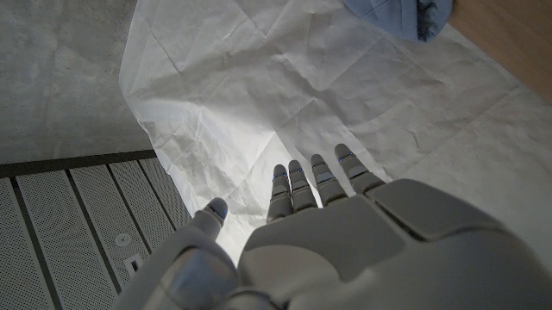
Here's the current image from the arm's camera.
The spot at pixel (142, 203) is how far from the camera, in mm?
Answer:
approximately 1290 mm
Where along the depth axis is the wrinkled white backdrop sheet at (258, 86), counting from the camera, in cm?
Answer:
approximately 50.4 cm
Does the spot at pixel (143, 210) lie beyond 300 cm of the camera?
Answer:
no
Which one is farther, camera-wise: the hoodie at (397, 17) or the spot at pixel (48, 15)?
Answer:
the spot at pixel (48, 15)
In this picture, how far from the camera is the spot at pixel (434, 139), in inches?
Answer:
approximately 14.2 in
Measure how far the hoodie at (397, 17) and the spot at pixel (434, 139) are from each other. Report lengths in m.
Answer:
approximately 0.218 m
